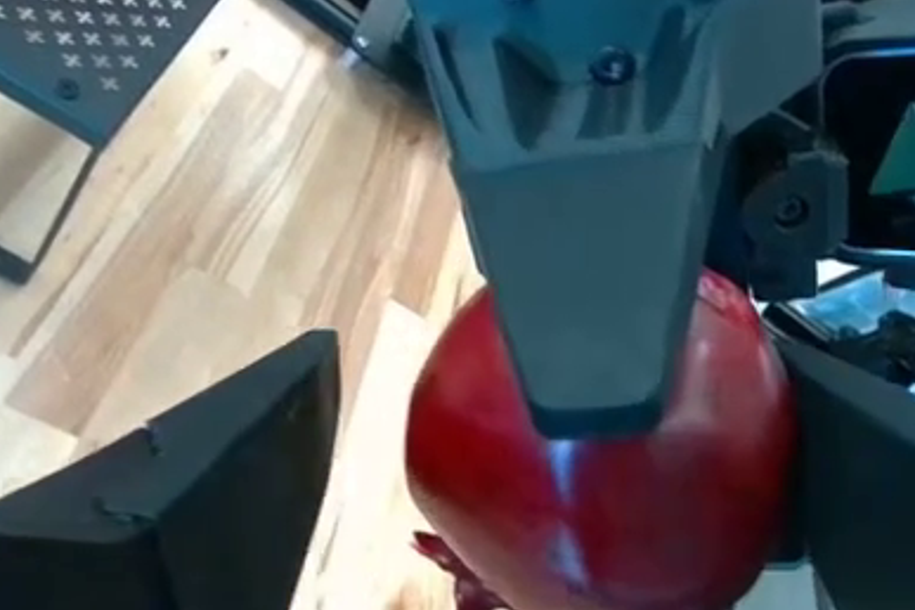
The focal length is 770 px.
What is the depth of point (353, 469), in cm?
45.5
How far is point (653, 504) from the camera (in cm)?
8.2
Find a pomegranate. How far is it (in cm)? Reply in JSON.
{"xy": [608, 535], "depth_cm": 8.2}
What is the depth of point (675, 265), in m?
0.077
